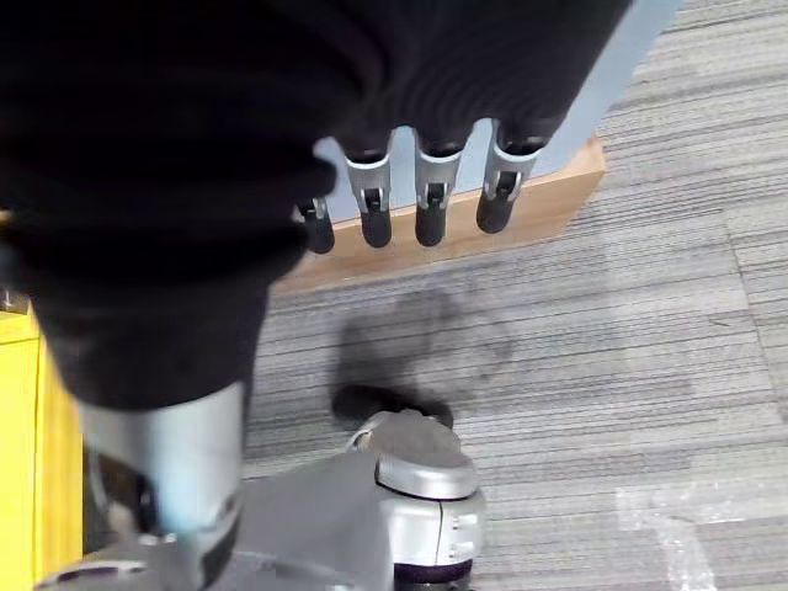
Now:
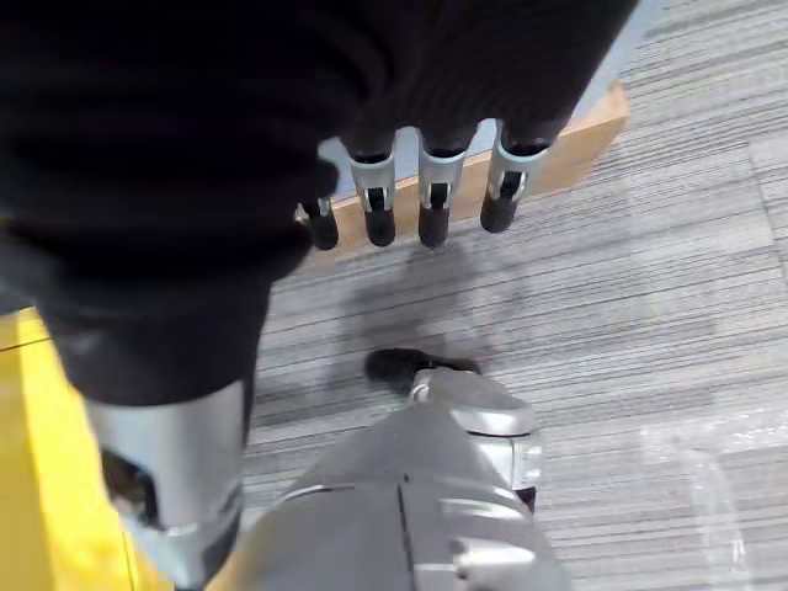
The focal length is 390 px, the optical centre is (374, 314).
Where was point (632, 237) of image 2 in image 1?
[609, 290]
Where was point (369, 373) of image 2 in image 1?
[336, 411]
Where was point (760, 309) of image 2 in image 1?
[736, 372]
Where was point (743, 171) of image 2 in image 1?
[717, 236]
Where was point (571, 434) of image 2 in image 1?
[544, 491]
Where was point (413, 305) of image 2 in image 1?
[387, 342]
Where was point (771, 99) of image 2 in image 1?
[745, 170]
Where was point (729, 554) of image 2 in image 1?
out of view
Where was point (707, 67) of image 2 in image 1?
[683, 136]
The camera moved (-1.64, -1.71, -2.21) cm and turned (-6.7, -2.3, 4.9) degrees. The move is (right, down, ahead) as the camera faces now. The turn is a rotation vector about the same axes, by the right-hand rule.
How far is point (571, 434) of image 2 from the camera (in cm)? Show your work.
In image 1: (544, 491)
Lens distortion: small
Corrected for the turn = (544, 491) rotated by (6.7, 2.3, -4.9) degrees = (568, 426)
Parallax in y = 426 - 434 = -8 px, too small to triangulate
Estimated depth ≈ 57.7 cm
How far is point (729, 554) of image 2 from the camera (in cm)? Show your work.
In image 1: out of view, so can't triangulate
Estimated depth ≈ 53.2 cm
